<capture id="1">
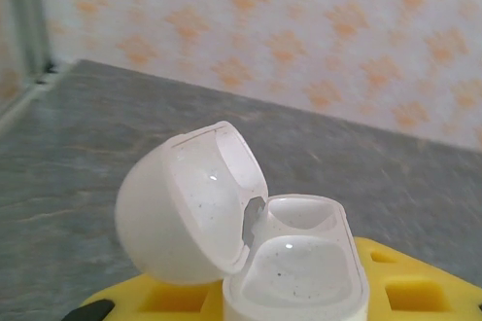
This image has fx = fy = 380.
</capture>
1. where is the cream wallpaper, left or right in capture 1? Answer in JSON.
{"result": "right"}
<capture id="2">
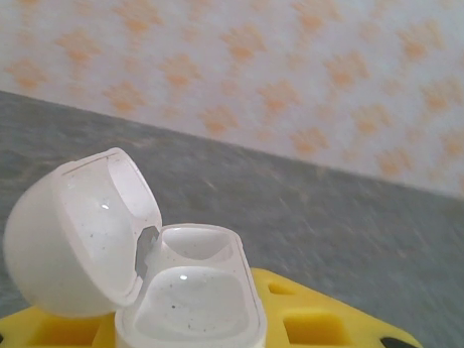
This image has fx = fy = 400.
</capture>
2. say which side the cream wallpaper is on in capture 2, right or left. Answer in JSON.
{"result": "right"}
